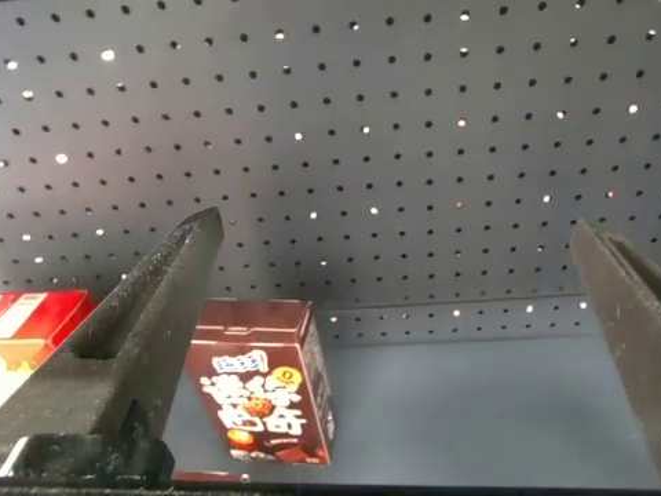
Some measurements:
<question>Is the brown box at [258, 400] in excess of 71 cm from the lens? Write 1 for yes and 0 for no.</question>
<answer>0</answer>
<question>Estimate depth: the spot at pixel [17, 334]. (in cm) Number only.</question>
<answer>34.1</answer>
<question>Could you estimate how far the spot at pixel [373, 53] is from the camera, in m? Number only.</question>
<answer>0.317</answer>
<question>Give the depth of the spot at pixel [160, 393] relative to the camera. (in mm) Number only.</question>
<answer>88</answer>
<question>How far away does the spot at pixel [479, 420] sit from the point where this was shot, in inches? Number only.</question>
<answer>15.6</answer>
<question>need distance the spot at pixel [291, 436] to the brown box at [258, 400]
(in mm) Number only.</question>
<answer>51</answer>
